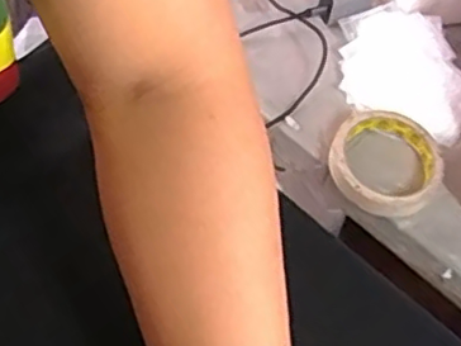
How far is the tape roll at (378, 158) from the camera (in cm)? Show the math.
Endpoints: (327, 165), (443, 165)
Physical size ≈ 10.0 cm
Size in the image = 443 - 327 = 116 px
Focal length ≈ 730 px
Distance from the camera = focal length × physical size / size in the image = 730 × 10.0 / 116 = 62.9 cm
